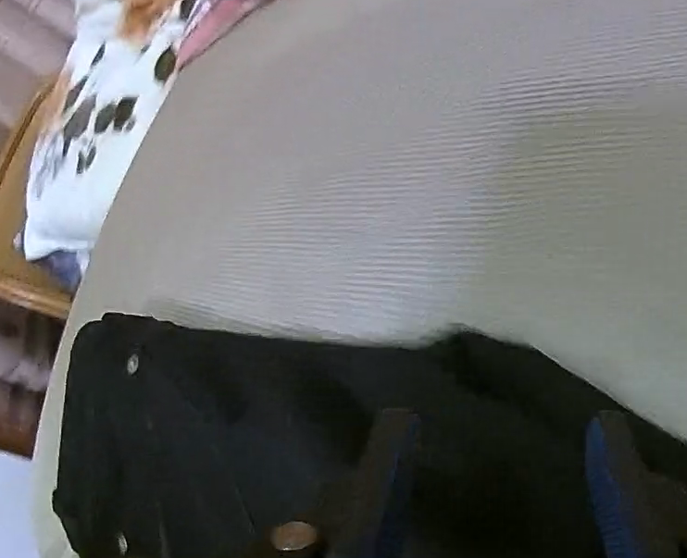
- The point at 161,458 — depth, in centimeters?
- 26.9 centimeters.
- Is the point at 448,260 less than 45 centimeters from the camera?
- Yes.
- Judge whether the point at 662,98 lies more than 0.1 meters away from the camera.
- Yes.
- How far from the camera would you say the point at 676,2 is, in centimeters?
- I'd say 17.8 centimeters.
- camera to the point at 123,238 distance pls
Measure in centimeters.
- 54.2 centimeters or so.
